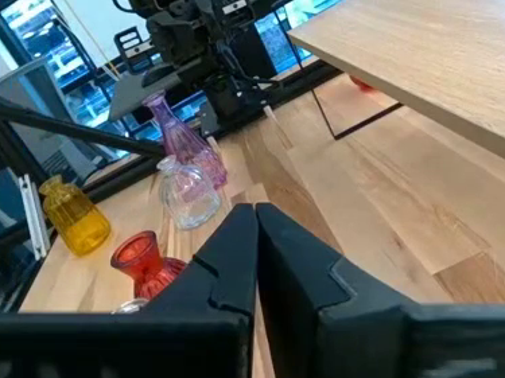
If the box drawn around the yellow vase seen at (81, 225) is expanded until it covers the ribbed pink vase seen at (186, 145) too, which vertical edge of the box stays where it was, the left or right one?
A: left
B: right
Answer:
A
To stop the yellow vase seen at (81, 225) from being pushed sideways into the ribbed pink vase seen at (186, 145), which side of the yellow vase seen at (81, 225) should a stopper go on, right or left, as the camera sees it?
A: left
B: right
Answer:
B
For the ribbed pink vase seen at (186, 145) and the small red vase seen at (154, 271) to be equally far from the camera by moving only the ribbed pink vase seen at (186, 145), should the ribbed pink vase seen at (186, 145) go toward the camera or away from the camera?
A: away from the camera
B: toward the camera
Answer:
B
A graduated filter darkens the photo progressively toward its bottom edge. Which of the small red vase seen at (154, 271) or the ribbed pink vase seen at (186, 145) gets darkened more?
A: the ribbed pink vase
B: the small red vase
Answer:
B
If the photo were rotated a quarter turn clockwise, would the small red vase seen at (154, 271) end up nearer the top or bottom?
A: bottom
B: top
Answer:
B
